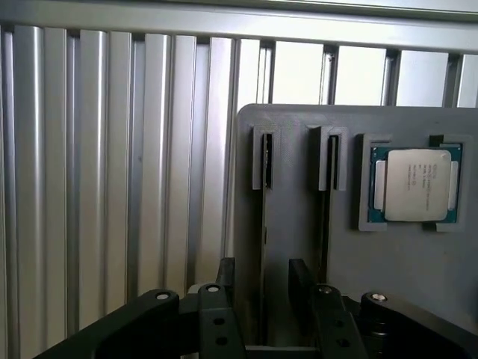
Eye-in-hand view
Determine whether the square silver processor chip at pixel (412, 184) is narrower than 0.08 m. yes
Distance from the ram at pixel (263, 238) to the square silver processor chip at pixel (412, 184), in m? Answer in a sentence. Between the square silver processor chip at pixel (412, 184) and the ram at pixel (263, 238), the distance is 0.092 m.
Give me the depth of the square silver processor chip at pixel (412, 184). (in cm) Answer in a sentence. From where the picture was taken, the square silver processor chip at pixel (412, 184) is about 16.8 cm away.
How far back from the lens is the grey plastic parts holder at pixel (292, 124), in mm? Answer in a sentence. The range from the camera to the grey plastic parts holder at pixel (292, 124) is 178 mm.
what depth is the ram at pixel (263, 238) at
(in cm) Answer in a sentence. Along the camera's viewing axis, the ram at pixel (263, 238) is 18.0 cm out.
